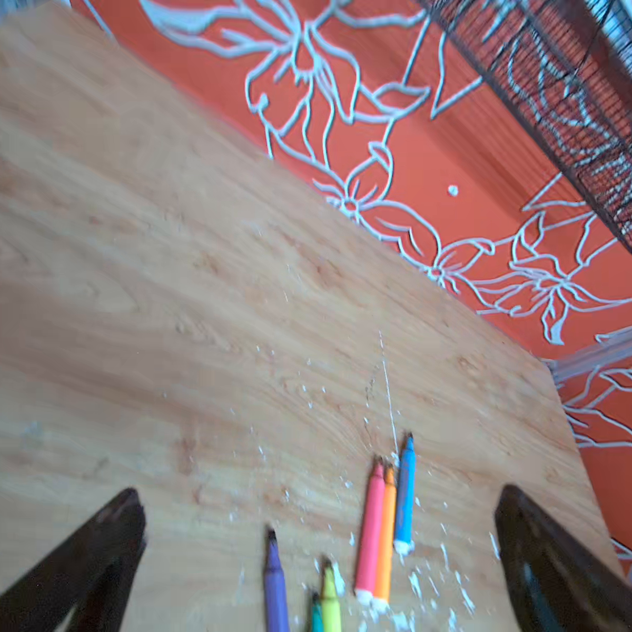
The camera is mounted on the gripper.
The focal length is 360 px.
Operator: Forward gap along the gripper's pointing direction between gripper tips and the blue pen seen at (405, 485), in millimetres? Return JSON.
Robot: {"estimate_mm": 202}
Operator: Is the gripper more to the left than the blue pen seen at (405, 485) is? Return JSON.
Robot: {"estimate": true}
